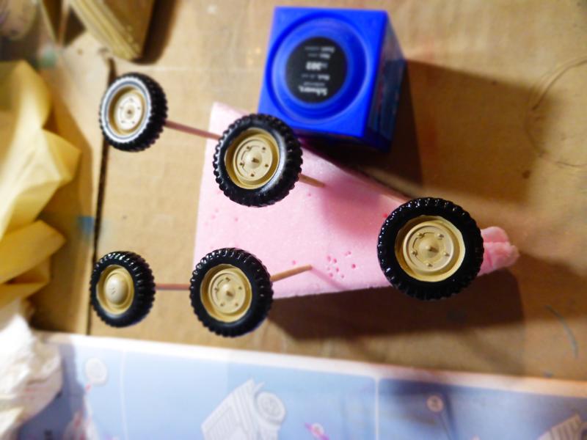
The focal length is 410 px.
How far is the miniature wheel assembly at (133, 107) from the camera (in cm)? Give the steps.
Edge pixels: (133, 72), (133, 152)
True size ≈ 2.2 cm
Apparent size = 152 - 72 = 80 px
Depth = focal length × true size / apparent size = 410 × 2.2 / 80 = 11.3 cm
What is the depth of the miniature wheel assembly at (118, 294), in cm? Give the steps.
Edge pixels: (122, 251), (122, 327)
True size ≈ 2.1 cm
Apparent size = 327 - 251 = 76 px
Depth = focal length × true size / apparent size = 410 × 2.1 / 76 = 11.3 cm
